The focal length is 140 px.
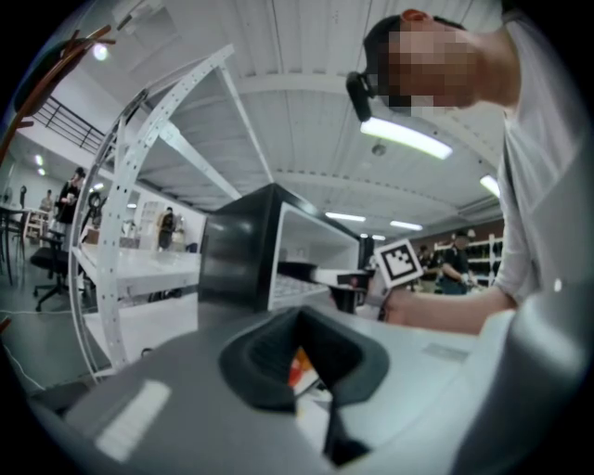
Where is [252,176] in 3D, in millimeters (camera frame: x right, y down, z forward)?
(-440, -586, 1249)

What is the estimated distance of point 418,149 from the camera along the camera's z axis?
5.008 ft

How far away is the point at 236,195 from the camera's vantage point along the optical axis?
71.1cm

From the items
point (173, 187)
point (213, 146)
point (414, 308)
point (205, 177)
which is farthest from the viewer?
point (213, 146)

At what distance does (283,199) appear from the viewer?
203 mm

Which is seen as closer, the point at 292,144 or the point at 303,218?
the point at 303,218

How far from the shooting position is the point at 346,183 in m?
2.82

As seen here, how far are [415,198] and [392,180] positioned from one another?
919 millimetres

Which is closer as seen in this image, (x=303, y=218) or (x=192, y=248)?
(x=303, y=218)

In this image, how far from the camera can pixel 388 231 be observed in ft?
16.34

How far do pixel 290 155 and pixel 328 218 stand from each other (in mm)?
2477

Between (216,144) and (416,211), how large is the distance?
4.87 metres

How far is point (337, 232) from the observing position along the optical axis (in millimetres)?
345

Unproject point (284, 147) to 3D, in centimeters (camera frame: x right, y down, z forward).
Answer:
(-23.9, -151.7, 212.5)

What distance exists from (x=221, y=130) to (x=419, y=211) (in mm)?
4833

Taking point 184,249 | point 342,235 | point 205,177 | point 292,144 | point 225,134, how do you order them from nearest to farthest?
1. point 342,235
2. point 205,177
3. point 225,134
4. point 292,144
5. point 184,249

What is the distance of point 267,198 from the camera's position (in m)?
0.19

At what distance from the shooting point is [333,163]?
236.6 cm

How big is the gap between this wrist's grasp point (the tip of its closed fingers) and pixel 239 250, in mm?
150

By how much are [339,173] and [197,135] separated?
2522 mm

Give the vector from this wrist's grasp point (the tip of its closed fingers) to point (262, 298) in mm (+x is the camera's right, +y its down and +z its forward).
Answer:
(-57, 28, 65)

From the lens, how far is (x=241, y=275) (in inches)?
7.88

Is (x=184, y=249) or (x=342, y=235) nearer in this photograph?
(x=342, y=235)

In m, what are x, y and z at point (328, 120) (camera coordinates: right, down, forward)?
(0.382, -1.524, 1.480)

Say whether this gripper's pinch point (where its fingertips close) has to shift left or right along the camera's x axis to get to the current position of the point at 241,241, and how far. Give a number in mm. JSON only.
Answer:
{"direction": "left", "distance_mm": 99}

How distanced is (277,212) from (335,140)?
223.3 centimetres

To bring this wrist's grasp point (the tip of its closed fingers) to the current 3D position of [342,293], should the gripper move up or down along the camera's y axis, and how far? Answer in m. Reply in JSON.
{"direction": "down", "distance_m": 0.062}
